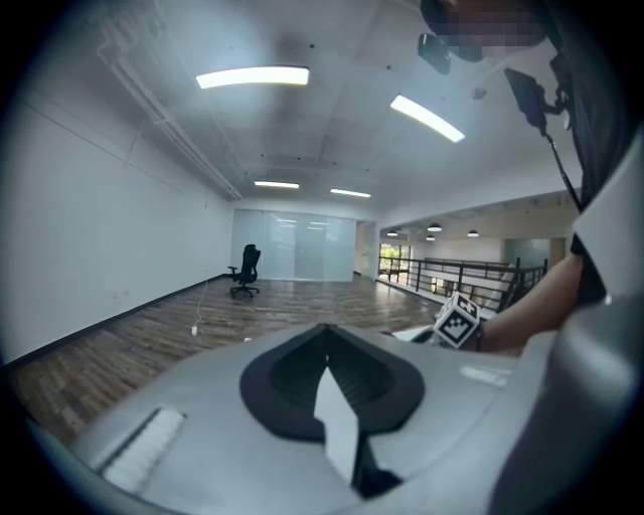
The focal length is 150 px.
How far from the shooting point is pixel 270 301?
2.80m

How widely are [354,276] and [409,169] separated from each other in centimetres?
398.5

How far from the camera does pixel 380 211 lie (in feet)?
16.26

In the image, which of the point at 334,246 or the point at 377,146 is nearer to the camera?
the point at 377,146

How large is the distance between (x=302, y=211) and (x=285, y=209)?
548mm

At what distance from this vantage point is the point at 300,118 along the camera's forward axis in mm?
2307

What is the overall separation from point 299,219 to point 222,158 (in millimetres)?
2774

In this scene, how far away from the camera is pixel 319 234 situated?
15.946 ft

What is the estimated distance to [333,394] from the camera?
0.30 metres

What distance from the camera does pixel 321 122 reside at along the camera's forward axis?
2.42m

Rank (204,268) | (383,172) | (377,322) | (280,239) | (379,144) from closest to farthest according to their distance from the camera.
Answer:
(377,322), (379,144), (204,268), (383,172), (280,239)

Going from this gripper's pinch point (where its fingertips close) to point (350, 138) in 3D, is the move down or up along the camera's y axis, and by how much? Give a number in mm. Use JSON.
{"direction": "up", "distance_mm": 2551}

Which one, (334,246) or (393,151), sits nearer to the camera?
(393,151)

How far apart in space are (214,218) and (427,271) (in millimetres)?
6037

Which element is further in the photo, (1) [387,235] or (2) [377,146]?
(1) [387,235]

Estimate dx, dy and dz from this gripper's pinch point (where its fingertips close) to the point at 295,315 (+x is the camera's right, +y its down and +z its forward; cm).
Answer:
(-45.9, 94.2, 221.3)

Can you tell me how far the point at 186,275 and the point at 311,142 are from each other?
403.2 centimetres

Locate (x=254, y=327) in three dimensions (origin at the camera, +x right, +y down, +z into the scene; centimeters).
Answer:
(-92.2, 98.6, 180.9)

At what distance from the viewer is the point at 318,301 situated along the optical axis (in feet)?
9.99

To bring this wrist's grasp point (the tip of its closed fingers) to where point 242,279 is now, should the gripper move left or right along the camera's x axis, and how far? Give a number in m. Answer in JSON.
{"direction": "left", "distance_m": 1.635}

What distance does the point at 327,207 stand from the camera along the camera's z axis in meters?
4.88

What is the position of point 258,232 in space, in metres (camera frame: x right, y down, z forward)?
(-2.040, -0.648, 4.520)

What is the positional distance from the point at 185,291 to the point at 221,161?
10.551ft

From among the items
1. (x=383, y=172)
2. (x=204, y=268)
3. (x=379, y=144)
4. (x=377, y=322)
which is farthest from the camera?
(x=383, y=172)

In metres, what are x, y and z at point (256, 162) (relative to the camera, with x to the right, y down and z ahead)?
(-1.876, -2.546, 3.676)

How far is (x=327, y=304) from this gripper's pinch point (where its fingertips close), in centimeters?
295.4

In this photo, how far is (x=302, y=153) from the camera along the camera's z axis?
341.8cm
